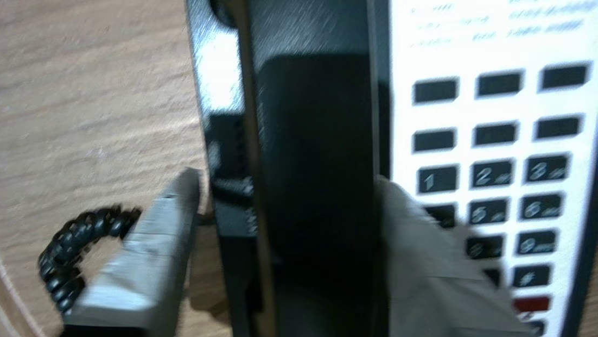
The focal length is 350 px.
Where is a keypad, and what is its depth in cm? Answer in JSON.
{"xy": [546, 167], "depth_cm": 12.6}
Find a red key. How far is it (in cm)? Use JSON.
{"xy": [536, 303], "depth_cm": 14.3}
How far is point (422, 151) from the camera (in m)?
0.126
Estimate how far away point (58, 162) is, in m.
0.178
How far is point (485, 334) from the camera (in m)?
0.063
